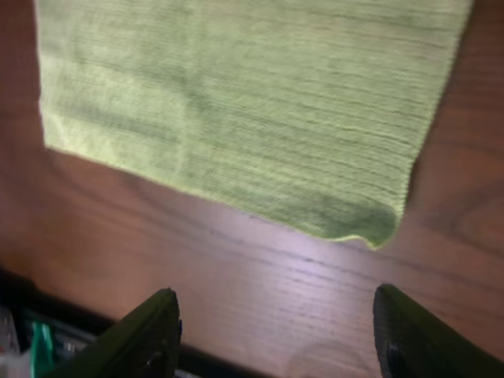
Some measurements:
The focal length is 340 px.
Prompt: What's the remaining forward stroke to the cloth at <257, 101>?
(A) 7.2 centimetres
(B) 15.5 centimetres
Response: (B)

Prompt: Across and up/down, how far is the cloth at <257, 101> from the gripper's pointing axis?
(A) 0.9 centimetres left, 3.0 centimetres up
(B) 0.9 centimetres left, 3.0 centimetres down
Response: (A)

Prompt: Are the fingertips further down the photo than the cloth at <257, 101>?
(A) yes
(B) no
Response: (A)

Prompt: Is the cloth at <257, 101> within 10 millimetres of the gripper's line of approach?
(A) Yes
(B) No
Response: (B)

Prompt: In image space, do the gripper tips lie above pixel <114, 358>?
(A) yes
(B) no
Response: (A)

